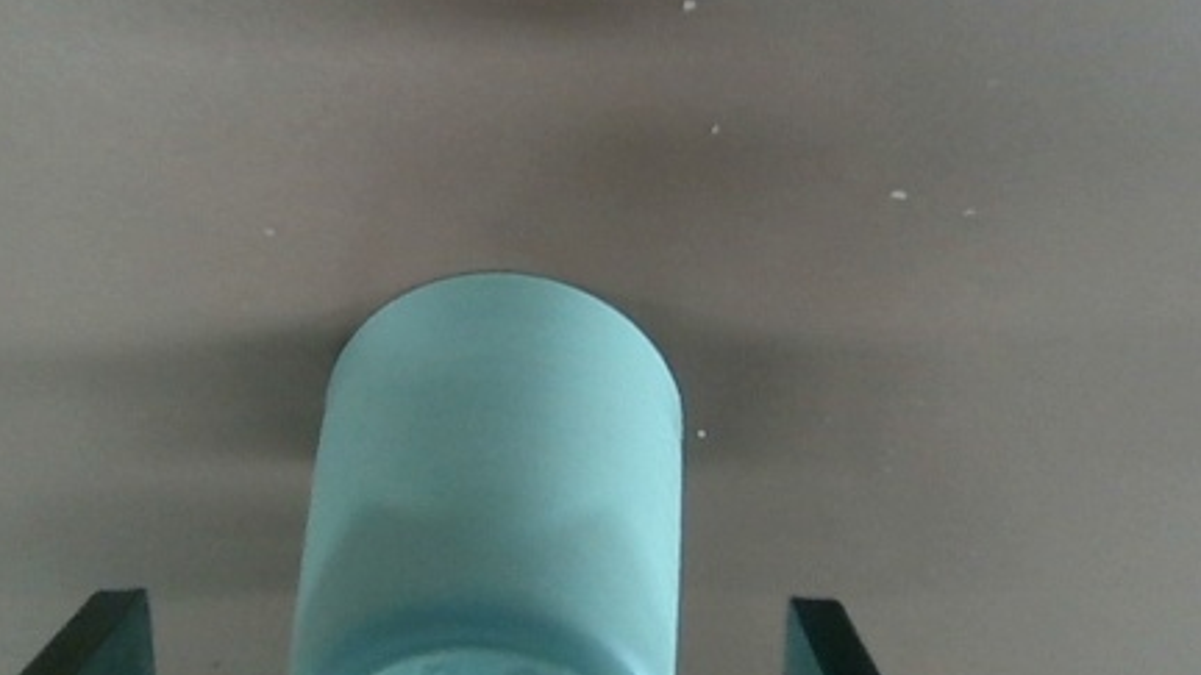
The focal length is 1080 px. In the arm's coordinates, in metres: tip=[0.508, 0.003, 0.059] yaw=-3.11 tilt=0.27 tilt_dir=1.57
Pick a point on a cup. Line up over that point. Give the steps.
Cup: pixel (490, 593)
Going straight down, the gripper lands at: (481, 623)
Offset right in the picture: about 0.003 m
Offset up in the picture: about 0.020 m
Picture right, in the arm's axes = (cos(yaw), sin(yaw)) = (cos(-3.11), sin(-3.11)) = (-1.000, -0.032)
Picture up, in the arm's axes = (-sin(yaw), cos(yaw)) = (0.032, -1.000)
Move = offset right * picture right + offset up * picture up = 0.003 * (-1.000, -0.032) + 0.020 * (0.032, -1.000) = (-0.002, -0.020) m
New position = tip + move = (0.508, 0.003) + (-0.002, -0.020) = (0.506, -0.017) m
Length of the move = sqrt((-0.002)^2 + (-0.020)^2) = 0.02010 m
Lined up before moving (within 0.02 m)? 0.02010 >= 0.02, so no
